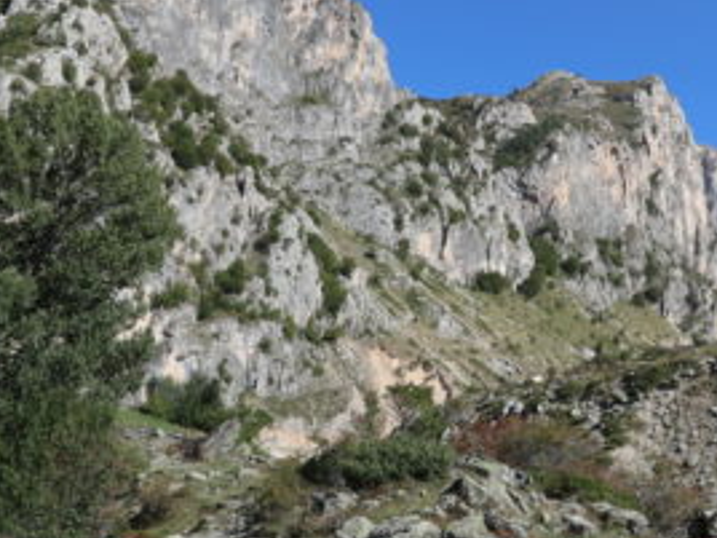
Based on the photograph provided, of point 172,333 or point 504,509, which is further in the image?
point 172,333

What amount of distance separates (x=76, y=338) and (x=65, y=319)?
2.40ft

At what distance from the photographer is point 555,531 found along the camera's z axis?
89.9 ft

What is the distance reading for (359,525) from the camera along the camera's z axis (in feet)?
86.0

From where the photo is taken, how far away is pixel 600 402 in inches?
1676

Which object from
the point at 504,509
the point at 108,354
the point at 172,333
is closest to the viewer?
the point at 504,509

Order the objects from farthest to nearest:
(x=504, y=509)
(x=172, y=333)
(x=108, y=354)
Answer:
(x=172, y=333), (x=108, y=354), (x=504, y=509)

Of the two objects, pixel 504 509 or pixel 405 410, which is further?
pixel 405 410

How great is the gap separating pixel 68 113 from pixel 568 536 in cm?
2156

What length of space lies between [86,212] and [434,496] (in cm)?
1551

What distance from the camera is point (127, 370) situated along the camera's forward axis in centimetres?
3489

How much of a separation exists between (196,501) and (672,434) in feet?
64.1

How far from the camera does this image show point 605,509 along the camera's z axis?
30.7 metres

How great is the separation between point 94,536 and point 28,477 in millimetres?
3053

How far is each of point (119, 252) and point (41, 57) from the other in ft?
162

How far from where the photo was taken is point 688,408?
4005cm

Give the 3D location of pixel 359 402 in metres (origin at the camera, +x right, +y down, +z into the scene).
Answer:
(0.47, 10.48, 74.87)

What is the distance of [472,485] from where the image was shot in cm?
2794

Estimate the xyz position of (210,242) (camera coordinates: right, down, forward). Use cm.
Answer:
(-1182, -210, 8224)

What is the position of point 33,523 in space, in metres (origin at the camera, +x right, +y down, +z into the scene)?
(-7.58, 6.11, 24.00)

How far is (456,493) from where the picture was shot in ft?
92.2

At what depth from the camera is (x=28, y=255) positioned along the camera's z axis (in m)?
33.8
